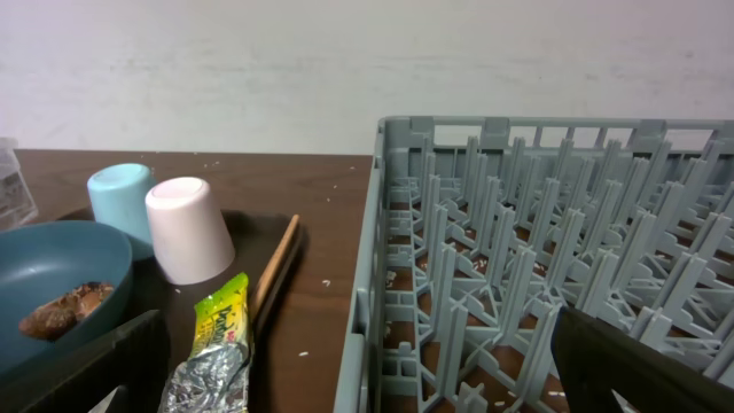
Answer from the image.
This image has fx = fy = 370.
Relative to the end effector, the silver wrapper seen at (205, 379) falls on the left.
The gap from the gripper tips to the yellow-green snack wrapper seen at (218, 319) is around 225 mm.
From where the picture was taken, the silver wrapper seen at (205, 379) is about 240 mm away.
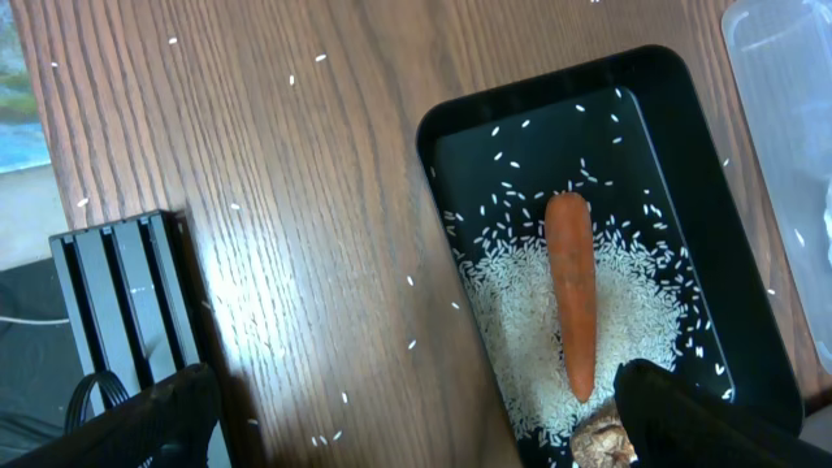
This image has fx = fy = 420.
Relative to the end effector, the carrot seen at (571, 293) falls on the right.
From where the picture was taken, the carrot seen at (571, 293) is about 260 mm away.
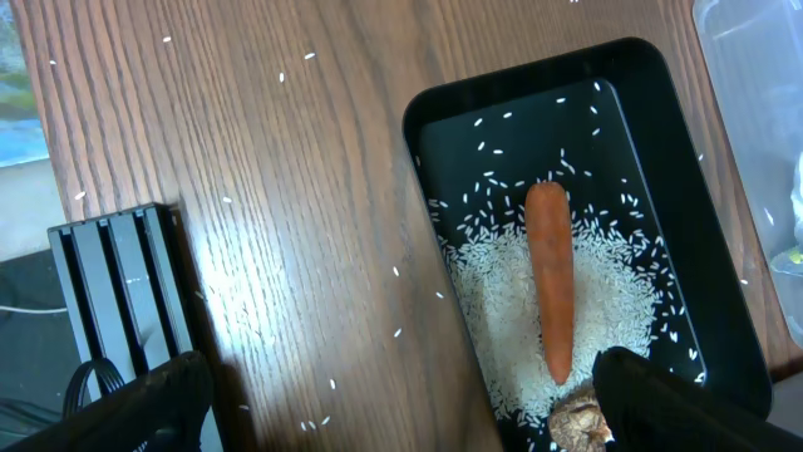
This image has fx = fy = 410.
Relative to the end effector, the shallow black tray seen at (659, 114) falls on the right.
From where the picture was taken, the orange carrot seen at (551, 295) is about 267 mm away.
